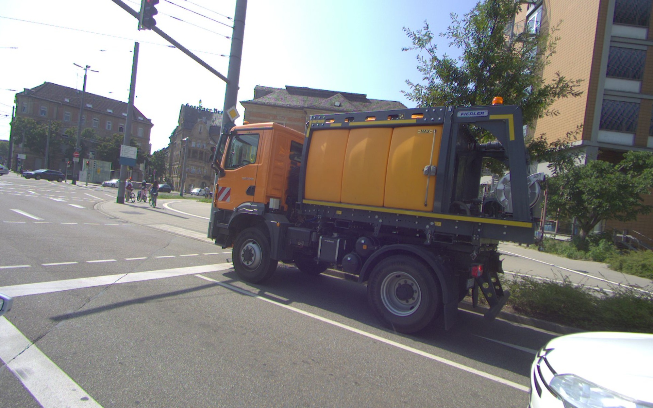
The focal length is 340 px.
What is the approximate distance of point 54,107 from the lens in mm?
72033

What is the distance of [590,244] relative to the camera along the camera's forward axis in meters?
20.4

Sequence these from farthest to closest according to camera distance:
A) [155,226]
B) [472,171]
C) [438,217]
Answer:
[155,226]
[472,171]
[438,217]

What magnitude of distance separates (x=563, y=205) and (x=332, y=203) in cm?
2308

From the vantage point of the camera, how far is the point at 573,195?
71.7ft

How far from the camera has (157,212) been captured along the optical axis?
62.0ft

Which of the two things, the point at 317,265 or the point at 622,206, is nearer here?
the point at 317,265

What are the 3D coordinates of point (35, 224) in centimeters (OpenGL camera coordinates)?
(-875, -32, -1004)

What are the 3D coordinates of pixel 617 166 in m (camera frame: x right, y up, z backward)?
(18.56, 2.86, -21.49)

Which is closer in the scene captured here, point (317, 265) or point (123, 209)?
point (317, 265)

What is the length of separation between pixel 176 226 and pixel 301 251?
9.60 meters

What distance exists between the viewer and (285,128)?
6673 mm

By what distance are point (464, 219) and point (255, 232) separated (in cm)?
370

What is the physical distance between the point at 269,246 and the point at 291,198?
1598 mm

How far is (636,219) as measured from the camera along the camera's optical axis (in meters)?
19.3

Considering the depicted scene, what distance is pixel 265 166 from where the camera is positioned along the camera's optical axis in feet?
20.8

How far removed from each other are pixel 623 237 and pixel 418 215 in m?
26.1

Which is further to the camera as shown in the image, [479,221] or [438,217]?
[438,217]

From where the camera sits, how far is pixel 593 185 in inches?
786

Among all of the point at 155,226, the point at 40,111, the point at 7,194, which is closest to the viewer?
the point at 155,226

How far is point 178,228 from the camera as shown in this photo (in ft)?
44.2

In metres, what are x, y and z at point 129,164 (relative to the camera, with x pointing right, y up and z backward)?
(-13.38, 3.14, -22.64)

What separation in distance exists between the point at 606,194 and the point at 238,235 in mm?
21986
